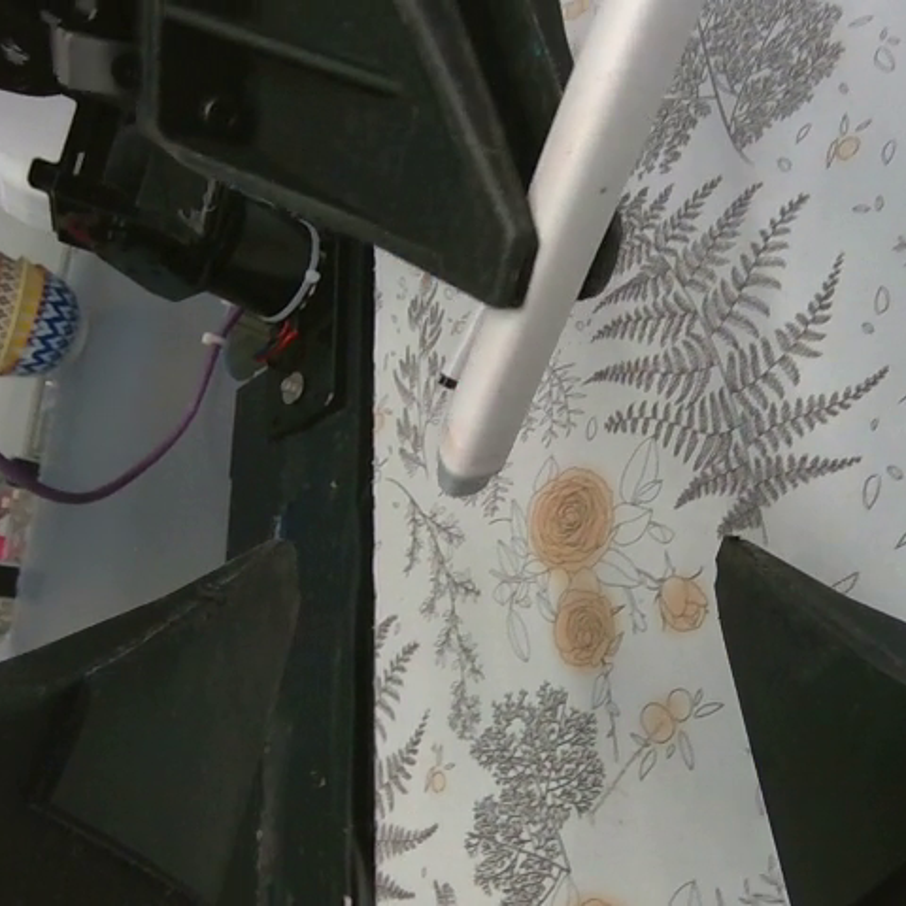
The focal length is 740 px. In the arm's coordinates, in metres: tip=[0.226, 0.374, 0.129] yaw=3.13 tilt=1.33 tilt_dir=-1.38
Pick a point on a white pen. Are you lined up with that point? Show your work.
White pen: at (637, 42)
Where the gripper would land if lowered vertically: (736, 628)
Offset right in the picture ~ 0.063 m (as if seen from straight overhead; perspective puts the point's pixel left of the landing spot)
Offset up in the picture ~ 0.045 m
Picture right, in the arm's axes = (cos(yaw), sin(yaw)) = (cos(3.13), sin(3.13)) = (-1.000, 0.012)
Picture up, in the arm's axes = (-sin(yaw), cos(yaw)) = (-0.012, -1.000)
Move = offset right * picture right + offset up * picture up = 0.063 * (-1.000, 0.012) + 0.045 * (-0.012, -1.000) = (-0.064, -0.044) m
New position = tip + move = (0.226, 0.374) + (-0.064, -0.044) = (0.162, 0.330) m
Distance to move = sqrt((-0.064)**2 + (-0.044)**2) = 0.078 m
Lined up (within 0.02 m)? 0.078 >= 0.02, so no
